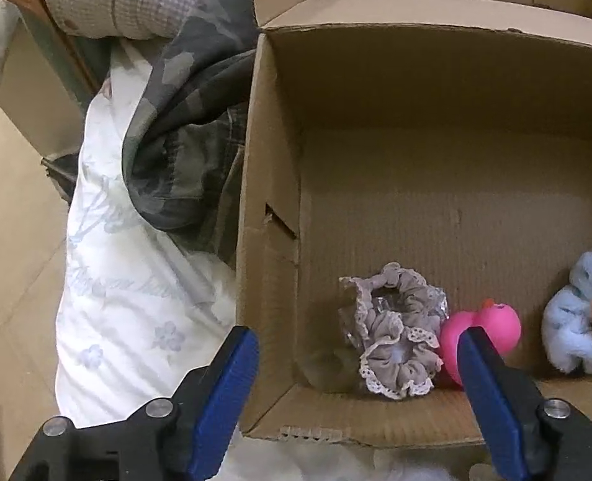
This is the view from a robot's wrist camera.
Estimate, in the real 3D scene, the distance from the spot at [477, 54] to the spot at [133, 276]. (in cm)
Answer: 27.0
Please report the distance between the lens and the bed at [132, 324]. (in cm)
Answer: 25.5
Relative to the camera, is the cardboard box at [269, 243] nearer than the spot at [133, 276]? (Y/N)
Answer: Y.
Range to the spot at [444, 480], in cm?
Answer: 16.0
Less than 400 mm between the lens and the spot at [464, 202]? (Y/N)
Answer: Y.
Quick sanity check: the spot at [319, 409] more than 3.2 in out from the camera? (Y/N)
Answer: Y.
